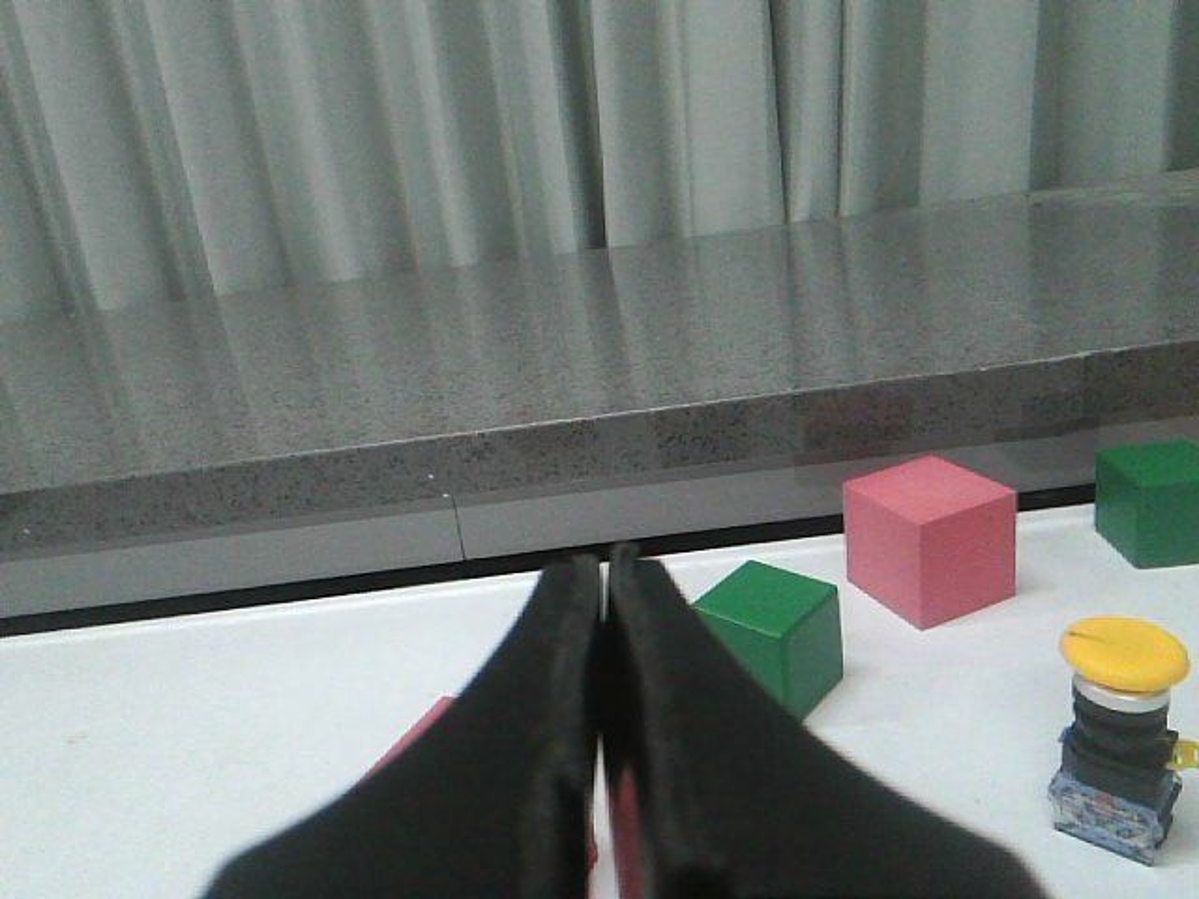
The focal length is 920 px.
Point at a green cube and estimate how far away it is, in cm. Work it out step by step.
Position in the image: (776, 618)
Edge pixels: (733, 571), (841, 678)
Size in pixels = √((841 − 733)² + (678 − 571)²) = 152 px
Real size ≈ 6.7 cm
Distance from the camera = focal length × real size ÷ size in pixels = 920 × 6.7 ÷ 152 = 40.6 cm
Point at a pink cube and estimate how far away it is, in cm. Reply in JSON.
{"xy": [930, 525], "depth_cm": 43.8}
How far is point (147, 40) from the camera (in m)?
1.047
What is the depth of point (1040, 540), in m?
0.516
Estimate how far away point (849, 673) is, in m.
0.432
